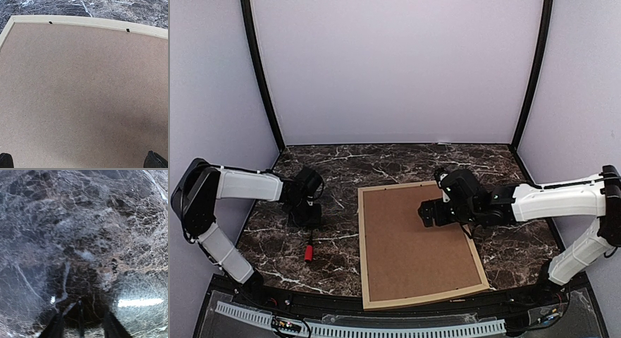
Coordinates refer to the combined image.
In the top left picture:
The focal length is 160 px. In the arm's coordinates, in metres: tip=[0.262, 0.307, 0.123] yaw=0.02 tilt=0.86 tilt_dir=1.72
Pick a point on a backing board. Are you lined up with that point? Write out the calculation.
Backing board: pixel (82, 87)
Going straight down, the gripper lands at: (90, 156)
Gap right in the picture ≈ -0.008 m
Gap up in the picture ≈ 0.088 m
Picture right, in the arm's axes = (cos(yaw), sin(yaw)) = (cos(0.02), sin(0.02)) = (1.000, 0.020)
Picture up, in the arm's axes = (-sin(yaw), cos(yaw)) = (-0.020, 1.000)
Move = gap right × picture right + gap up × picture up = -0.008 × (1.000, 0.020) + 0.088 × (-0.020, 1.000) = (-0.010, 0.088) m
Goal = tip + move = (0.262, 0.307) + (-0.010, 0.088) = (0.252, 0.395) m
Length of the move = √((-0.010)² + 0.088²) = 0.089 m
Lined up (within 0.02 m)? 0.089 ≥ 0.02, so no
